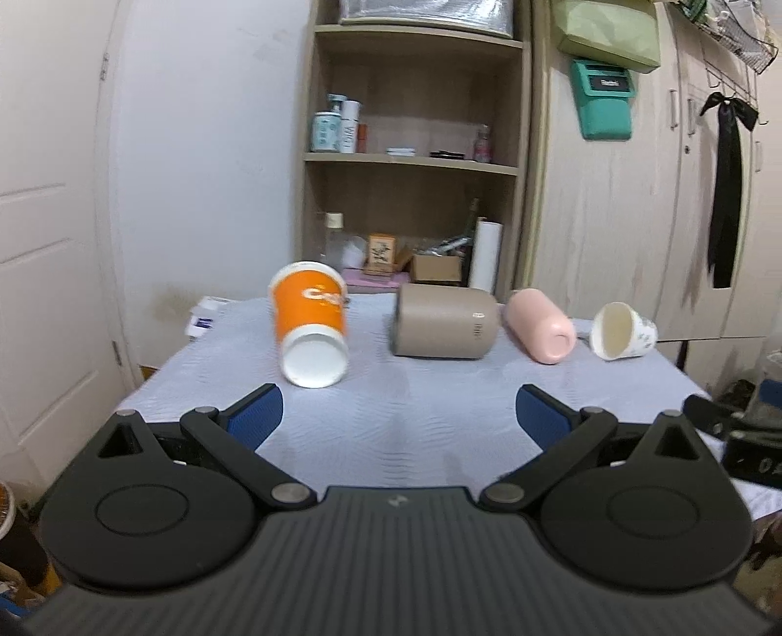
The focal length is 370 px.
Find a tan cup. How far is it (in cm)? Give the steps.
Position in the image: (438, 321)
Edges: (395, 319), (498, 326)
Apparent span = √((498 - 395)² + (326 - 319)²) = 103 px
True span ≈ 10.5 cm
Distance = focal length × true span / apparent span = 370 × 10.5 / 103 = 37.7 cm
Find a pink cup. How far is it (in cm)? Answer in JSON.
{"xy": [538, 323], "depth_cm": 37.4}
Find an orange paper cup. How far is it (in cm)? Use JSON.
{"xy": [308, 292], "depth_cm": 34.8}
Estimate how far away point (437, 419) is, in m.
0.28
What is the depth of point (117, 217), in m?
1.06
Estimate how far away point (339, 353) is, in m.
0.31
